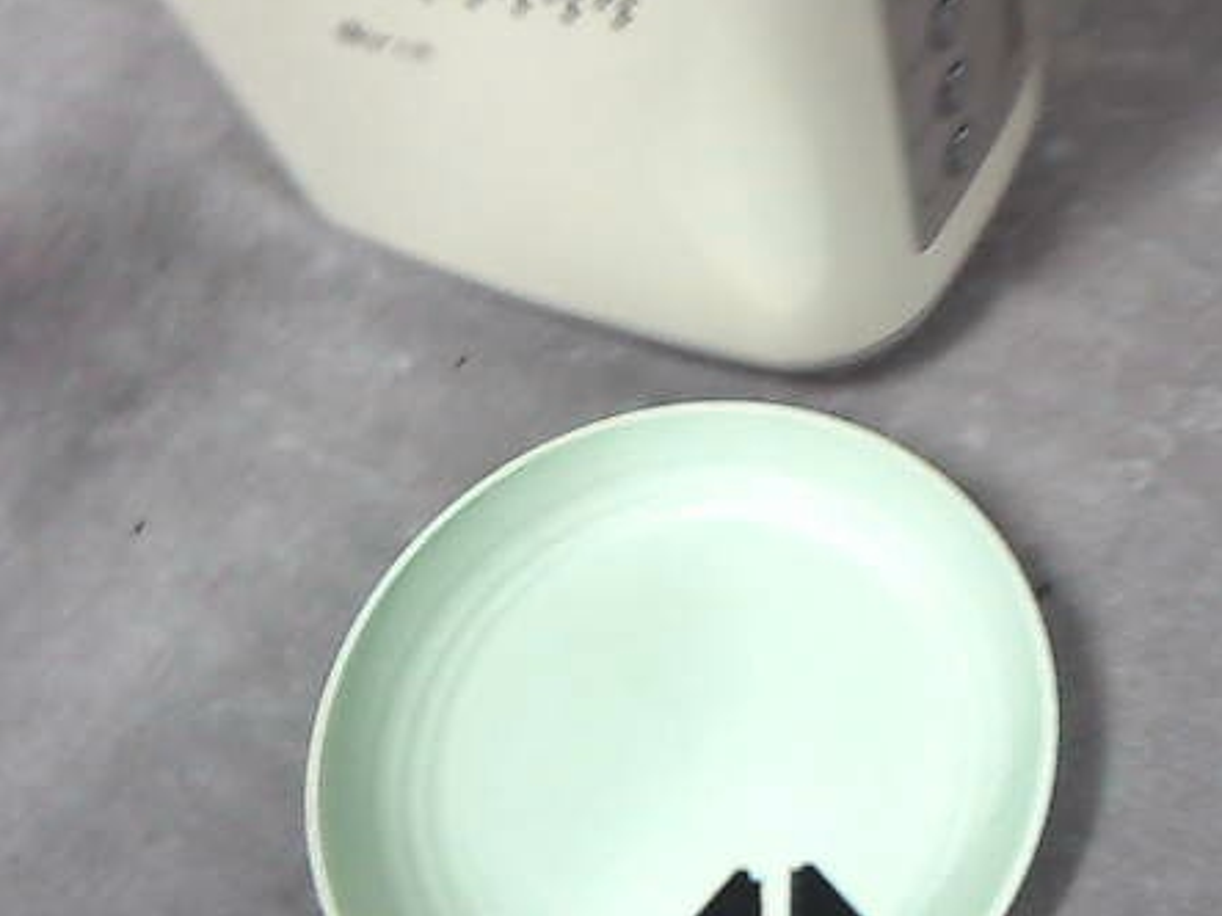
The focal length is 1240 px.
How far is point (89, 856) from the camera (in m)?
0.367
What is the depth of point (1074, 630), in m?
0.343
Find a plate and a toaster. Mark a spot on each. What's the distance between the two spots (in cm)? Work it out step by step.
Plate: at (713, 638), depth ≈ 35.8 cm
Toaster: at (726, 153), depth ≈ 30.3 cm
Gap across the image ≈ 12.0 cm
Depth gap = 35.8 - 30.3 = 5.5 cm
Straight-line distance = sqrt(gap across the image^2 + depth gap^2) = sqrt(12.0^2 + 5.5^2) = 13.2 cm
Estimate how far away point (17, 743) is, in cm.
39.0
